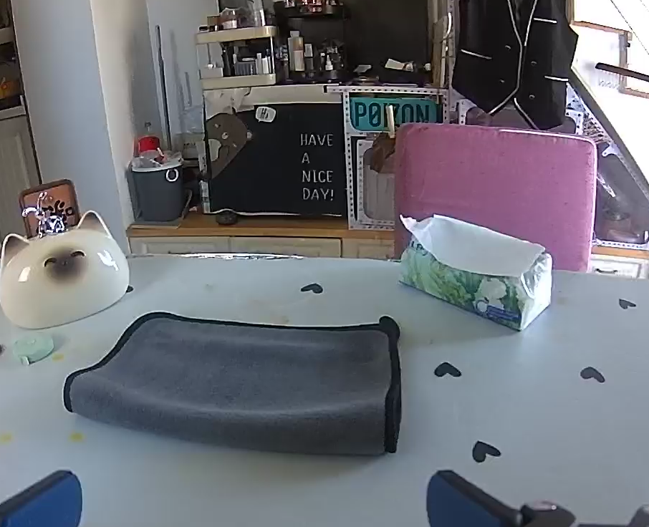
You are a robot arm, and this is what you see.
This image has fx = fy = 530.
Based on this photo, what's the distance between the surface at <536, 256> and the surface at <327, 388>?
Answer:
Approx. 27.3 centimetres.
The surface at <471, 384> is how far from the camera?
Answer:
Approx. 48.9 centimetres.
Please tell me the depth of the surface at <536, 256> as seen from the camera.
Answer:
Approx. 55.1 centimetres.
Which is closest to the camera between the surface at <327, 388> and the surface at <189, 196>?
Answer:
The surface at <327, 388>.
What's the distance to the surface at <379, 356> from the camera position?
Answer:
Approx. 50.8 centimetres.
